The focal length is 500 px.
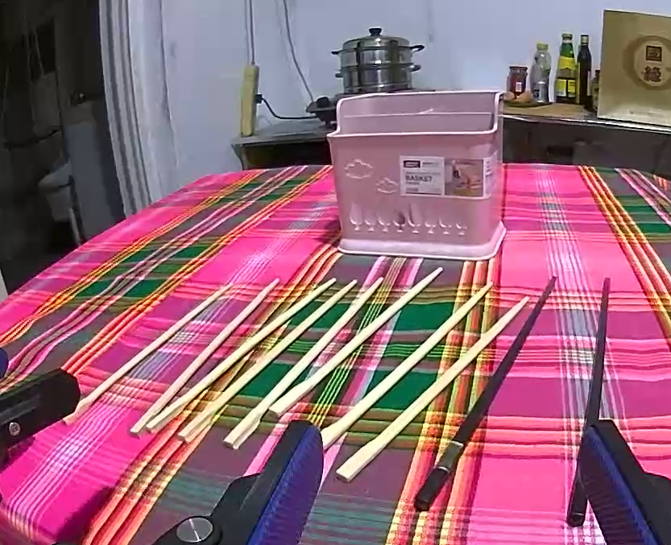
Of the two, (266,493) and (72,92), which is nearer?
(266,493)

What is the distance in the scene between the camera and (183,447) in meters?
0.242

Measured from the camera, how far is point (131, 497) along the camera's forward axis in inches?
8.32

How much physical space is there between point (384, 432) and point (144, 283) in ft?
1.060

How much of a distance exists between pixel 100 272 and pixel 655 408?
53.3 cm

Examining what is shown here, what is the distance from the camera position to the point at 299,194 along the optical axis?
2.270 ft

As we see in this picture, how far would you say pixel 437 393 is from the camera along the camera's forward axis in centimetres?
25.1

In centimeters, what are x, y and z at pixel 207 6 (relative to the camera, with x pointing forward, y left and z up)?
(135.6, 43.9, 81.7)

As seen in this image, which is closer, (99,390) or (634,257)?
(99,390)

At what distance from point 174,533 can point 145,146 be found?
4.731ft

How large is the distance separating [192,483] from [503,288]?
0.252 m

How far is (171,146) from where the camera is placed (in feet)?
4.498

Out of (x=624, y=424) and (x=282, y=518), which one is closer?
(x=282, y=518)

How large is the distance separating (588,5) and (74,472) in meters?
1.822

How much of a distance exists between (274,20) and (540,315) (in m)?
1.673

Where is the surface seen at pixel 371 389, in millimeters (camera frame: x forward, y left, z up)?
(266, -19, -64)

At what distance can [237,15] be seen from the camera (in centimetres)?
147.4

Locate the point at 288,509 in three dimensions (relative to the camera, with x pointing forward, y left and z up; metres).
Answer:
(0.090, 0.011, -0.046)

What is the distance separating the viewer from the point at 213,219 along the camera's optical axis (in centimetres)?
63.4

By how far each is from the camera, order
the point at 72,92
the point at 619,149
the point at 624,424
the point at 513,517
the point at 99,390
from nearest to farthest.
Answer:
the point at 513,517 → the point at 624,424 → the point at 99,390 → the point at 619,149 → the point at 72,92

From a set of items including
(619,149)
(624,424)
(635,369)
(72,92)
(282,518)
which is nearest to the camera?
(282,518)

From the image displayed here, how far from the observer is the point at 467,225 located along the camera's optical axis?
0.402m

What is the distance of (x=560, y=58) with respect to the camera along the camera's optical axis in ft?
4.771
